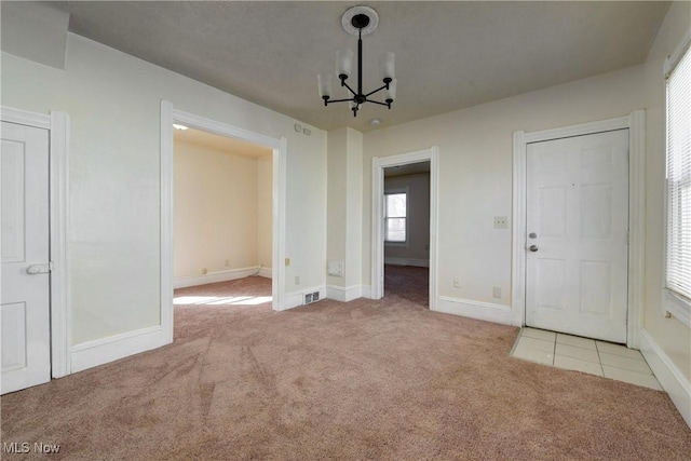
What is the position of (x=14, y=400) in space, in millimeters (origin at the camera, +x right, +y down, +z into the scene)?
(-2104, 1078, 1866)

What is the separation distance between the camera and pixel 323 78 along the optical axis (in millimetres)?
2160

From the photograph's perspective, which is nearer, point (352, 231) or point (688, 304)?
point (688, 304)

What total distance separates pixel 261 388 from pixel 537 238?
9.98 ft

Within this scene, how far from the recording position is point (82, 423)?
65.1 inches

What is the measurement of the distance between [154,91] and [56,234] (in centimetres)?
145

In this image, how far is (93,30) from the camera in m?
2.19

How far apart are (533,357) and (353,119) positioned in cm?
332

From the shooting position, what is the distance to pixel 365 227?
14.8ft

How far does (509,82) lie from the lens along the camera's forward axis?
2932 millimetres

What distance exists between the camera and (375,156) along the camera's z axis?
4402 millimetres

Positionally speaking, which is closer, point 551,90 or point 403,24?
point 403,24

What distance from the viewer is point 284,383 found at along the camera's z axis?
2066 mm

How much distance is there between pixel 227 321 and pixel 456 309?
2.77 m

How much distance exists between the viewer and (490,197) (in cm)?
344

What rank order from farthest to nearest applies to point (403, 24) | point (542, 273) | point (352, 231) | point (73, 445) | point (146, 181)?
point (352, 231), point (542, 273), point (146, 181), point (403, 24), point (73, 445)

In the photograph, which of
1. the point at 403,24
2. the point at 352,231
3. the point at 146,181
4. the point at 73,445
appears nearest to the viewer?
the point at 73,445

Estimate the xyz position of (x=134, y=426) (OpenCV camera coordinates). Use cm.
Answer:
(-117, 109, 163)

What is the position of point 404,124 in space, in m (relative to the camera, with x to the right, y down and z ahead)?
(0.82, -1.48, 4.09)

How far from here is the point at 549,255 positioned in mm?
3094

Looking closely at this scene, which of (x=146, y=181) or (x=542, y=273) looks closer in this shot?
(x=146, y=181)

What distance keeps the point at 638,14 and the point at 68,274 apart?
4.46m

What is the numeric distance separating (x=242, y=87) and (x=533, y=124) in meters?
3.13
